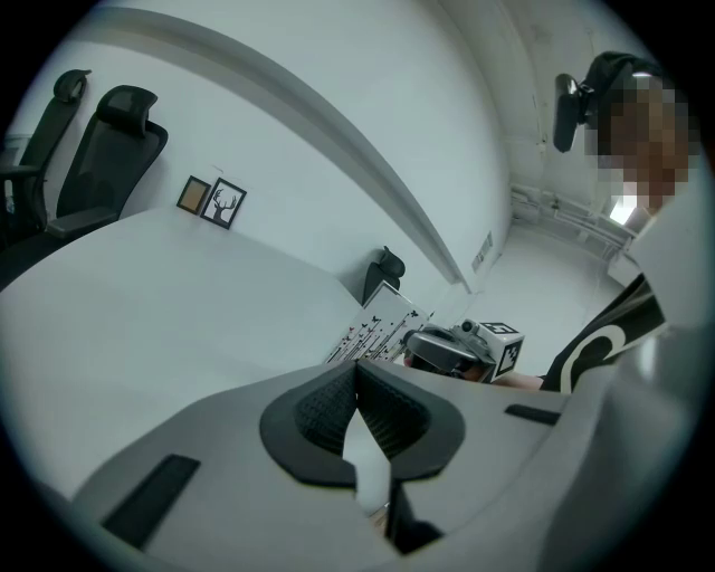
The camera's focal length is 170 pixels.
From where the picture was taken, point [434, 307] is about 214.4 cm away.
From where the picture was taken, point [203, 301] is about 26.9 cm away.
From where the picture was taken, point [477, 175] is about 119.7 cm away.
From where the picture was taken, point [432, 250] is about 154.7 cm away.
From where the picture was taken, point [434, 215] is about 111.5 cm away.
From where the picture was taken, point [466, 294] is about 240.5 cm away.
